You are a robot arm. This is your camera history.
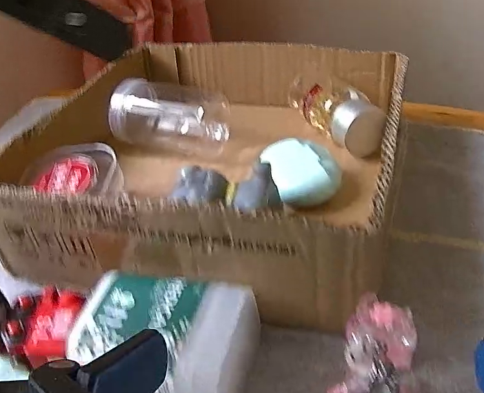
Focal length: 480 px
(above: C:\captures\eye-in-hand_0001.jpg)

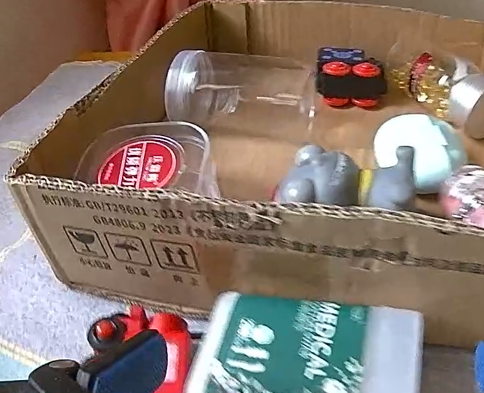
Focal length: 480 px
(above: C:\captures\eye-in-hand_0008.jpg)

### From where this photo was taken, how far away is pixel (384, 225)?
Approx. 16.1 cm

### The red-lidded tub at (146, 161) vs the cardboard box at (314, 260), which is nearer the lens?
The cardboard box

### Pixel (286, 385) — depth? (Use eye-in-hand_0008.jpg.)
Approx. 16.1 cm

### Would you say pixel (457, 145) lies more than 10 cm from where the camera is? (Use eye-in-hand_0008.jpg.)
Yes

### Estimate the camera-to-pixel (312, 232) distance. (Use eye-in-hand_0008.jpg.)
Approx. 17.3 cm

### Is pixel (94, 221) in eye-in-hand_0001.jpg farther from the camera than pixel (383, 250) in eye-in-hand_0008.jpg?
Yes

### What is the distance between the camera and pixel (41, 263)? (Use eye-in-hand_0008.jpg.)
Approx. 27.9 cm

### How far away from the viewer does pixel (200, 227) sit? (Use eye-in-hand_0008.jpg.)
Approx. 19.0 cm

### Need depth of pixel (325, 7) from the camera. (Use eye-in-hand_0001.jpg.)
Approx. 91.5 cm

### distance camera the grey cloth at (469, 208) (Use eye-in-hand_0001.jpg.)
Approx. 32.3 cm

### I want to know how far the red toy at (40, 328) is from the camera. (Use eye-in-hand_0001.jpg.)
Approx. 24.5 cm

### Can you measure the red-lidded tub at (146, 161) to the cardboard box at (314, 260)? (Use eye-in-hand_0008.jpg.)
Approx. 10.9 cm

